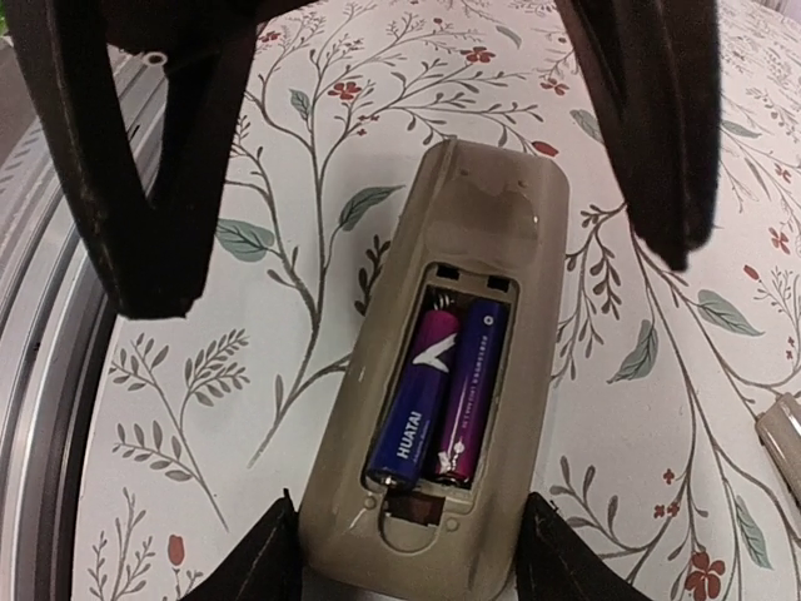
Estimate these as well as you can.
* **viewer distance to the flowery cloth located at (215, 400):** 11 centimetres
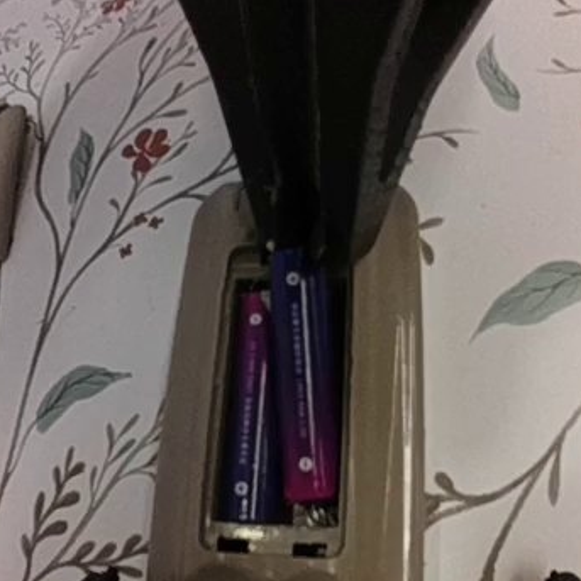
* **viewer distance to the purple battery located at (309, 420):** 9 centimetres
